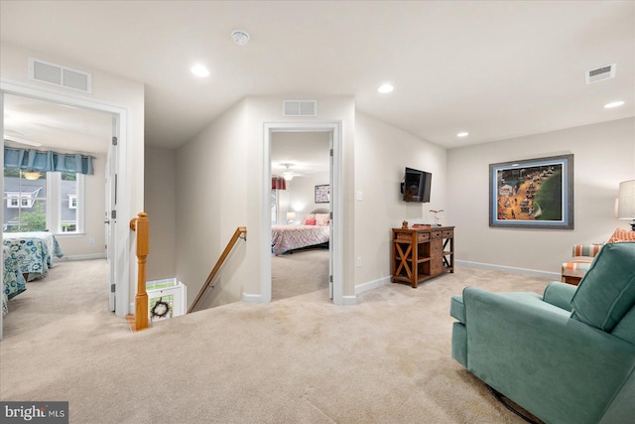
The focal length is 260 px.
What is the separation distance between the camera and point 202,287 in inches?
158

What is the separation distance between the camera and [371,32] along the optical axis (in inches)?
77.4

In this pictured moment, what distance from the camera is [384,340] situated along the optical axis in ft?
7.10

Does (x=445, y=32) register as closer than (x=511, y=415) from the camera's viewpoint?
No

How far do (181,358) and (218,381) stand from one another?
43 cm

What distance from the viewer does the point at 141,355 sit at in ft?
6.20

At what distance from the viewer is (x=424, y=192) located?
4.46 m

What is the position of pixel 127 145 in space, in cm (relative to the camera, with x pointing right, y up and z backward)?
(-192, 67, -263)

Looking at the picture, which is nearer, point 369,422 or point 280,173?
point 369,422

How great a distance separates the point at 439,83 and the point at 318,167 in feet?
16.3

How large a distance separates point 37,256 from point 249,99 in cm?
390

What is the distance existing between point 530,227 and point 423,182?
2.01 m

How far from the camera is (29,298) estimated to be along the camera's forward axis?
3.08 metres

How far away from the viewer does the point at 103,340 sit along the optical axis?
211 cm

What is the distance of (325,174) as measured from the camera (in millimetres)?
8703

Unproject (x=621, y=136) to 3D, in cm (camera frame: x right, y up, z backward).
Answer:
(434, 108, -372)

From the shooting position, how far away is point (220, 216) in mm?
3684

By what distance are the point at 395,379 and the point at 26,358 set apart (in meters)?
2.56

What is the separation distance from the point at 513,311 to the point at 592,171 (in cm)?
422

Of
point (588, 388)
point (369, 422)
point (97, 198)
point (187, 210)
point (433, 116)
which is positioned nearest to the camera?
point (588, 388)

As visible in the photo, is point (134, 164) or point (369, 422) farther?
point (134, 164)

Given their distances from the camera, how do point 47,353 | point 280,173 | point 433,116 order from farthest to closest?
point 280,173
point 433,116
point 47,353

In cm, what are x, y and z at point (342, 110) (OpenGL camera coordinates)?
(29, 117, -302)
